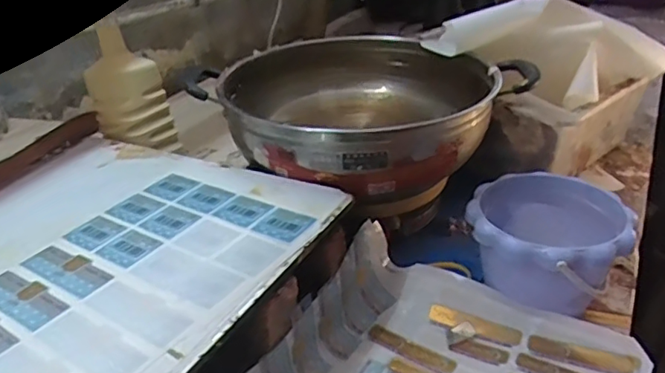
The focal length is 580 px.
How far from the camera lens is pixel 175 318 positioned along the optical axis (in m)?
0.441

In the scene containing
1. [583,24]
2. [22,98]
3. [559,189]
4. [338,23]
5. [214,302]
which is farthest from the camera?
[338,23]

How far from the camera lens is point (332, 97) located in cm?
73.6

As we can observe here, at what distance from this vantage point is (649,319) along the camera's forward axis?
139.0 cm

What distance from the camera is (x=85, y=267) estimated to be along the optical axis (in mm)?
511

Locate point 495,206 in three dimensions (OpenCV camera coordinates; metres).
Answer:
(0.198, 0.024, 0.700)

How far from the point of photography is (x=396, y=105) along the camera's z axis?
77.4 cm

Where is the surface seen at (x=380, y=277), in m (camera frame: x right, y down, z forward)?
(0.054, 0.103, 0.654)

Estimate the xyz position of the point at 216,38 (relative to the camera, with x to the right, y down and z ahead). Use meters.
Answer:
(-0.263, -0.337, 1.312)

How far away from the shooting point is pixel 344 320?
23.45 inches

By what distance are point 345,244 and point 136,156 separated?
0.287m

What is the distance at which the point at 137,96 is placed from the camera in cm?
72.9

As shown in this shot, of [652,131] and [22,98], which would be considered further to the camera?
[652,131]

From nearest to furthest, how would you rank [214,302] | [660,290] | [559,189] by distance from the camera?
1. [214,302]
2. [559,189]
3. [660,290]

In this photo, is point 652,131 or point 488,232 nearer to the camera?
point 488,232

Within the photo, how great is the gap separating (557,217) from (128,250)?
1.509ft

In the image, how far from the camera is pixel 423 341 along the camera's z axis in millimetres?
587

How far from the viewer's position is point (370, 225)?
639 millimetres

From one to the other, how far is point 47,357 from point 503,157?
2.001 ft

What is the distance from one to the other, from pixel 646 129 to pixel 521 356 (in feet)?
2.226

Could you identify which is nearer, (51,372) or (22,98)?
(51,372)

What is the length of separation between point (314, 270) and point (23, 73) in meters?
0.692

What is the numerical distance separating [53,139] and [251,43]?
0.793m
